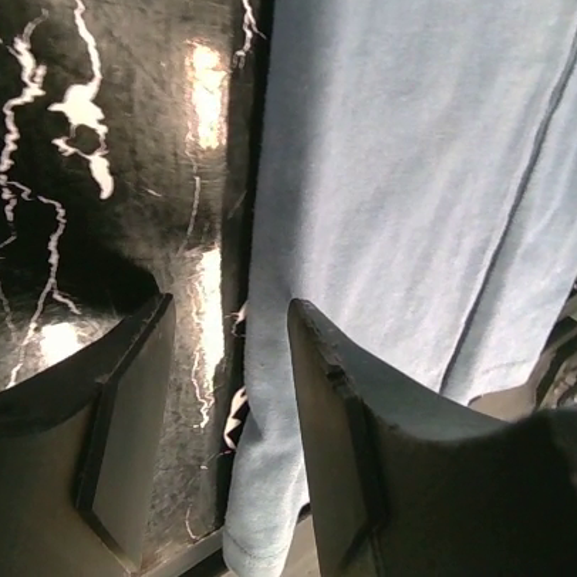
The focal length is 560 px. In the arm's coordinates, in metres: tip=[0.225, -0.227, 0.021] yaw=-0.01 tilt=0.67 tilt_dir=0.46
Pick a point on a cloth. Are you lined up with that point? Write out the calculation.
Cloth: pixel (481, 50)
Going straight down, the gripper lands at: (202, 288)
Offset right in the image ≈ 0.094 m
Offset up in the image ≈ 0.056 m
Image right, in the arm's axes = (cos(yaw), sin(yaw)) = (cos(-0.01), sin(-0.01)) = (1.000, -0.010)
Image up, in the arm's axes = (-sin(yaw), cos(yaw)) = (0.010, 1.000)
Move = offset right · image right + offset up · image up = 0.094 · (1.000, -0.010) + 0.056 · (0.010, 1.000) = (0.095, 0.055) m
Goal = tip + move = (0.225, -0.227) + (0.095, 0.055) = (0.320, -0.172) m
Length of the move = √(0.095² + 0.055²) = 0.110 m
Lined up (within 0.02 m)? 0.110 ≥ 0.02, so no
